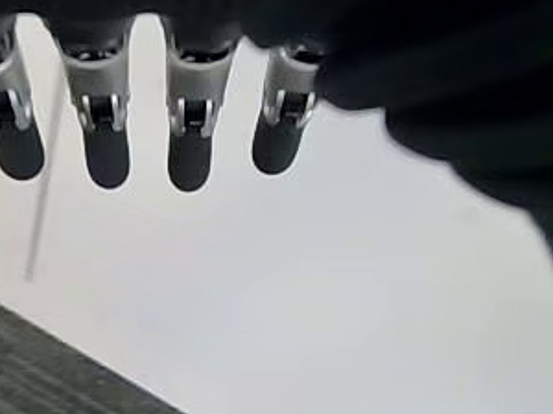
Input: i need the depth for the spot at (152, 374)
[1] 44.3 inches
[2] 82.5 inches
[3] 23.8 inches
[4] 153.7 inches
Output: 3
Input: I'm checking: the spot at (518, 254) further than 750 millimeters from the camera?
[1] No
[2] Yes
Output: 1
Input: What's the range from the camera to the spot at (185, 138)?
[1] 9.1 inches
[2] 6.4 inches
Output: 2
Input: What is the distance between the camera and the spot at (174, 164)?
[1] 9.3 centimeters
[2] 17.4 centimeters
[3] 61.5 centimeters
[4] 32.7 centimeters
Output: 2
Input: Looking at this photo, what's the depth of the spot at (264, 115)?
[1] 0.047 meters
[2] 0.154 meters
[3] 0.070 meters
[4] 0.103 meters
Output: 2
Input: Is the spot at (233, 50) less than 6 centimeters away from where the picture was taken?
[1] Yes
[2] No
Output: 2
